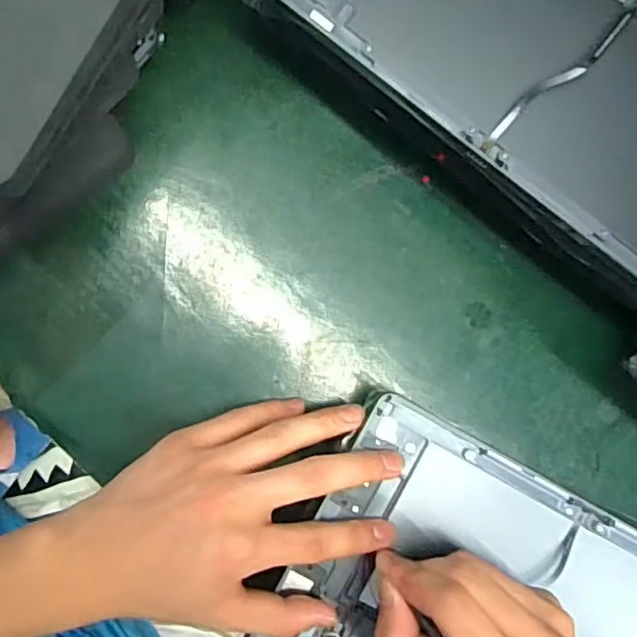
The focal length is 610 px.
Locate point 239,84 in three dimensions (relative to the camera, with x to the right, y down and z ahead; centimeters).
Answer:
(-4.6, -12.7, 33.6)

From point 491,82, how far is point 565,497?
0.700 feet

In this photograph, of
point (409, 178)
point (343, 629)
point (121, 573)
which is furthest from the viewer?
point (409, 178)

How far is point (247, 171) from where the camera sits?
336 millimetres

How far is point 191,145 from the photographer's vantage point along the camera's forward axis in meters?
0.330

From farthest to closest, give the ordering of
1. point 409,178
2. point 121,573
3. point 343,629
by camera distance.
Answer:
1. point 409,178
2. point 343,629
3. point 121,573

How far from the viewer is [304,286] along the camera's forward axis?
1.110 ft

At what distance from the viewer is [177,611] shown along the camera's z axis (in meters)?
0.269

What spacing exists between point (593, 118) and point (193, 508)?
263mm

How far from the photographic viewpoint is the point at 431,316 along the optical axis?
0.347 metres

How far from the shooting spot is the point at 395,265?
347 millimetres

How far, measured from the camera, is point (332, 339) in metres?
0.338

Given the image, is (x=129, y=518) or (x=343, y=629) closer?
(x=129, y=518)

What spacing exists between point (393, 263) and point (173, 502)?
0.174 metres

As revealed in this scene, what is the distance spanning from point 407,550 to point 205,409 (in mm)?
130

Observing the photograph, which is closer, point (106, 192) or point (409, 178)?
point (106, 192)

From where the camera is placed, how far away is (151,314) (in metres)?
0.322

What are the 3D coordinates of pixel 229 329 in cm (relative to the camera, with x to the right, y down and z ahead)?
(-5.1, 0.7, 32.9)

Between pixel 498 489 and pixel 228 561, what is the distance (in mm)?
150

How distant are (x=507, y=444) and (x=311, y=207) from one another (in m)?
0.172

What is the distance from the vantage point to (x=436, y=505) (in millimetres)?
326

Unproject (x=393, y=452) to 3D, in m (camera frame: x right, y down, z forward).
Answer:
(0.035, 0.069, 0.314)

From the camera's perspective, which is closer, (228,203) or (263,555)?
(263,555)
